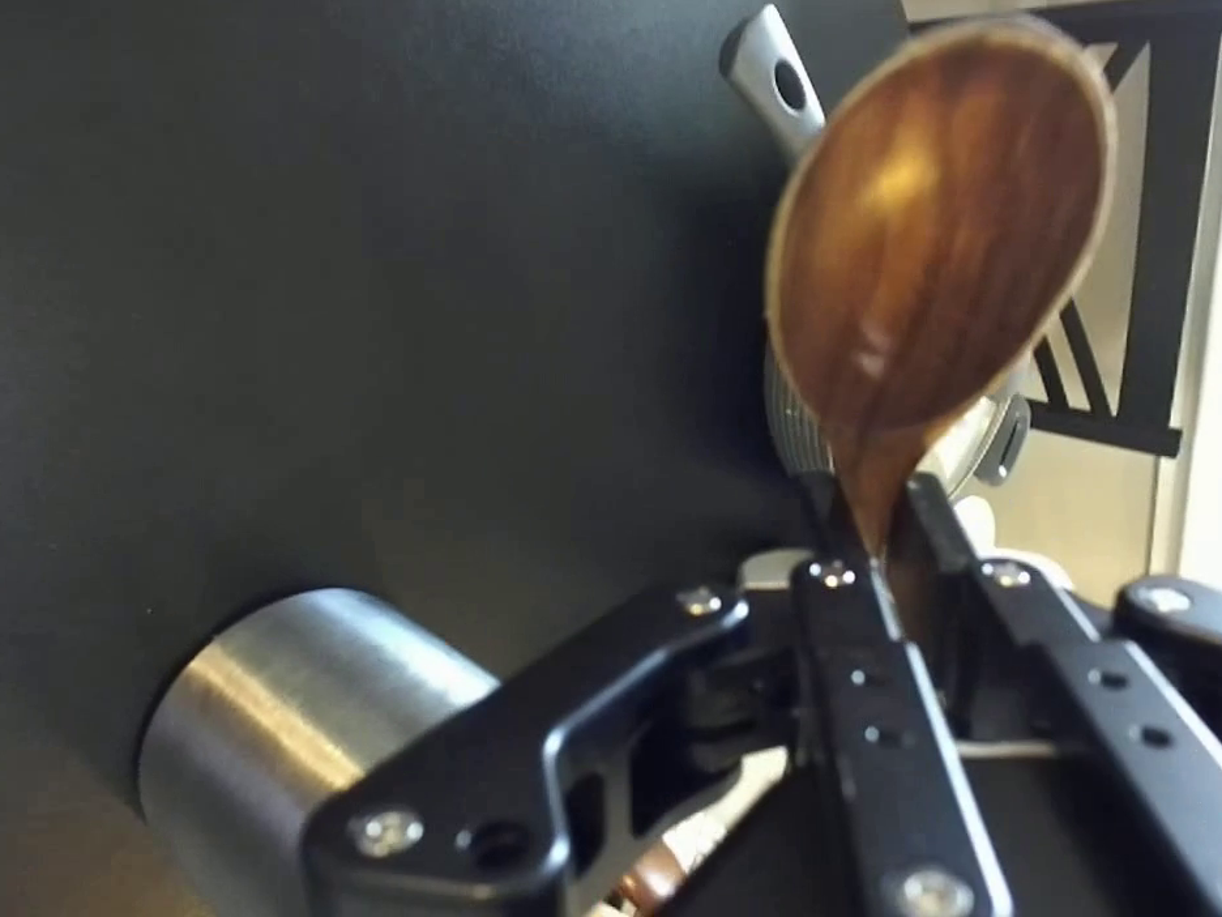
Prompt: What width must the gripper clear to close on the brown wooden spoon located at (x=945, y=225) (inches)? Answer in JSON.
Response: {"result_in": 2.6}

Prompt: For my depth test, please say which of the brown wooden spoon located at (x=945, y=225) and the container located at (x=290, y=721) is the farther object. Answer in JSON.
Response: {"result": "container"}

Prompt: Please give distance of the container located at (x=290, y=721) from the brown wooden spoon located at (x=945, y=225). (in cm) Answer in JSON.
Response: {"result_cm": 30.5}

